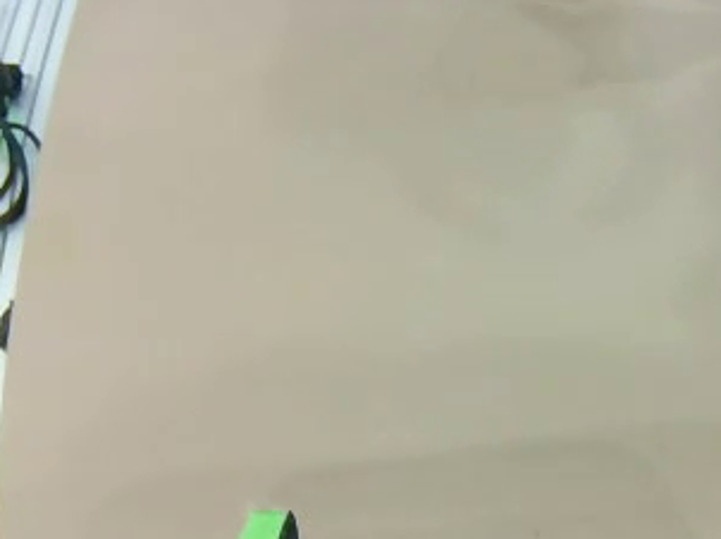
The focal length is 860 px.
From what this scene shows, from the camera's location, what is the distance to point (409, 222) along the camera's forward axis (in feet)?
1.839

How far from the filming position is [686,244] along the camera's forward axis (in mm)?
521

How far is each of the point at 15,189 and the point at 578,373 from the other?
57.1cm

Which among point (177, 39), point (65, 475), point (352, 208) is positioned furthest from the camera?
point (177, 39)

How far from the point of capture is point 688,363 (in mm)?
486

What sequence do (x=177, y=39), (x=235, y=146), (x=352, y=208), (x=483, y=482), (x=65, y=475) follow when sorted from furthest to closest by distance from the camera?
(x=177, y=39) → (x=235, y=146) → (x=352, y=208) → (x=65, y=475) → (x=483, y=482)

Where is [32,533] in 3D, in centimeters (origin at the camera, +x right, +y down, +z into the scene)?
(-21.0, 16.1, 50.5)

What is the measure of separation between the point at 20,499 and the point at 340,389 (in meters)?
0.220

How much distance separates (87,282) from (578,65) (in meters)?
0.377

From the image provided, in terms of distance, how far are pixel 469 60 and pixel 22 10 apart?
0.588m

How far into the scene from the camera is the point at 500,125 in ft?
1.922

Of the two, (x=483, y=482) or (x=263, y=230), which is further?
(x=263, y=230)

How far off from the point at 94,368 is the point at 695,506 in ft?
1.244

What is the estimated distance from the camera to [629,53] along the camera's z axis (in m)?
0.599

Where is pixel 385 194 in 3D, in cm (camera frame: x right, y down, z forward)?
(1.6, -4.9, 57.4)

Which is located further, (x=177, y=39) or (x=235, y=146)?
(x=177, y=39)

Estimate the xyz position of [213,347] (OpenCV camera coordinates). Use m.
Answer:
(-0.093, 0.048, 0.543)

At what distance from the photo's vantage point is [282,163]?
1.965 ft

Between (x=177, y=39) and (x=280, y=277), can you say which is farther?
(x=177, y=39)

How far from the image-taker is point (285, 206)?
22.92 inches

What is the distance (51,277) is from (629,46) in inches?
17.51

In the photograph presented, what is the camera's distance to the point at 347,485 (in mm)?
487

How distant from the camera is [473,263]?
0.540 m
